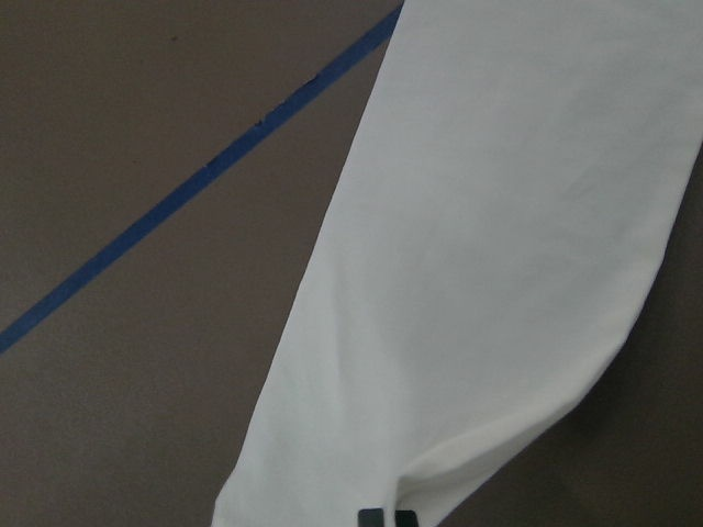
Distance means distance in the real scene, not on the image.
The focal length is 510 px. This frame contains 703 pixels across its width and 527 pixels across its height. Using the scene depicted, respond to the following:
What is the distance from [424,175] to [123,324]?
15.6 cm

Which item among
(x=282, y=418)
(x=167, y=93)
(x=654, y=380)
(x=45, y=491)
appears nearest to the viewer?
(x=654, y=380)

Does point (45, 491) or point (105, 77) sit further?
point (105, 77)

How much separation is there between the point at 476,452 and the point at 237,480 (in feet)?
0.32

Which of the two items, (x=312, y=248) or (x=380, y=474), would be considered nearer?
(x=380, y=474)

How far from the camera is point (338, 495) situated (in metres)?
0.19

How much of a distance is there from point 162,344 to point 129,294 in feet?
0.10

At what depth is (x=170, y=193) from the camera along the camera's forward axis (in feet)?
0.83

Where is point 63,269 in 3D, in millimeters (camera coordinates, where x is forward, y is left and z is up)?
(259, 146, -2)

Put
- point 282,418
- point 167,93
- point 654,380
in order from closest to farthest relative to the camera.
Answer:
point 654,380
point 282,418
point 167,93

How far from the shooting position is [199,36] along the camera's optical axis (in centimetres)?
27.1

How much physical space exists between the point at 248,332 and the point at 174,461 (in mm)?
63

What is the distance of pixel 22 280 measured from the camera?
26.4 cm

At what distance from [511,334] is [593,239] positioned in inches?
1.83

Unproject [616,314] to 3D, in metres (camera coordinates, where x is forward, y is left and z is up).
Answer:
(0.181, -0.094, -0.017)

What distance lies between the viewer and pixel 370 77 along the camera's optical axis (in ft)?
0.77

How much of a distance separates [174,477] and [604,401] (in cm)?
17.3

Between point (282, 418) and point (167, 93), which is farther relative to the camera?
point (167, 93)

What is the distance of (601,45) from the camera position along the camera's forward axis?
0.20 m

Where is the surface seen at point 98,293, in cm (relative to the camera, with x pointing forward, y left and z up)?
(25.0, 12.4, -1.3)

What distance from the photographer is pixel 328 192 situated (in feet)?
0.74

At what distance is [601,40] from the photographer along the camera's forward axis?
0.20 metres

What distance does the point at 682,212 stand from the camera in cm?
18.5
